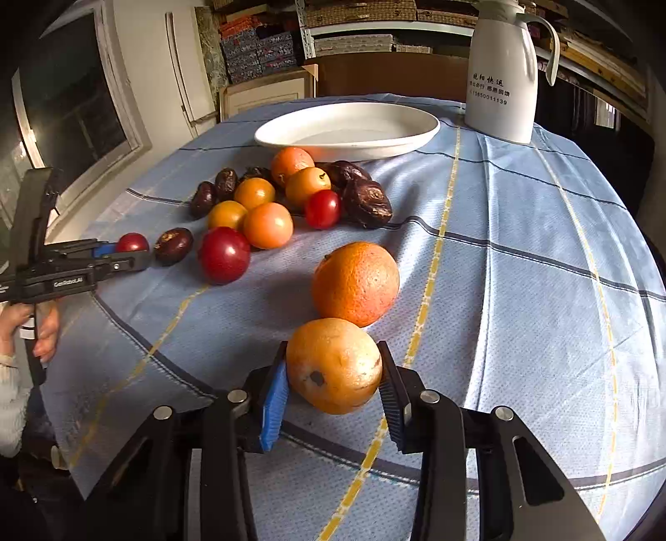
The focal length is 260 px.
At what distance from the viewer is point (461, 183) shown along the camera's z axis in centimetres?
22.7

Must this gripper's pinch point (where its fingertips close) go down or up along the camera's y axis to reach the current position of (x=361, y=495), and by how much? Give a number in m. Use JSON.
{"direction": "down", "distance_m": 0.057}

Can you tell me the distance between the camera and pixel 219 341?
0.471ft

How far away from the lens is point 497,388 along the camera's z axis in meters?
0.106

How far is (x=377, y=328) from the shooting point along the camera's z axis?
0.459ft

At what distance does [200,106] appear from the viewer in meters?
1.111

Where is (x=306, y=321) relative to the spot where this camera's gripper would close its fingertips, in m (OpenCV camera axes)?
(-0.017, -0.014, 0.018)

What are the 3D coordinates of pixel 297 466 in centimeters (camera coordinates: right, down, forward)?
(-1.7, 8.5, 9.5)

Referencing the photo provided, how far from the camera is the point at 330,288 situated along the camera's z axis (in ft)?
0.405

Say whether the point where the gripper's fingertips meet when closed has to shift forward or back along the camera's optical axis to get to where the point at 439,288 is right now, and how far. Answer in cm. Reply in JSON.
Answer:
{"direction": "forward", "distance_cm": 2.3}

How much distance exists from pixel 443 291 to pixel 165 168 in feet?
1.785

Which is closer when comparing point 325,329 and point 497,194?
point 325,329

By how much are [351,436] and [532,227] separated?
22.3cm

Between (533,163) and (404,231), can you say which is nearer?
(404,231)

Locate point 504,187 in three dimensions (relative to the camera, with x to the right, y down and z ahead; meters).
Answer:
(0.186, -0.105, 0.221)

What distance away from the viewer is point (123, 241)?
0.190 m

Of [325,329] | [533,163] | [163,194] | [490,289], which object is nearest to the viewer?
[325,329]

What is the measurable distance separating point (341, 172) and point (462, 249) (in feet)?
0.380

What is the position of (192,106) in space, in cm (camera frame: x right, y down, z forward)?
(-83.5, -103.9, 106.5)

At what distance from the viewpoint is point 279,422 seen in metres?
0.080

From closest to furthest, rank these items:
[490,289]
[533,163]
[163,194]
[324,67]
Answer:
1. [490,289]
2. [533,163]
3. [163,194]
4. [324,67]

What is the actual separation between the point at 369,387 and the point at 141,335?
17.0cm

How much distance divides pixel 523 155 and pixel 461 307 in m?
0.334

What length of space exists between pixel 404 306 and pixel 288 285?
0.248ft

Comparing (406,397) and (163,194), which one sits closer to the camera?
(406,397)

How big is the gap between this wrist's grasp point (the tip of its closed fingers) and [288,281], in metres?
0.063

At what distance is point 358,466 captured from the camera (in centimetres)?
9.3
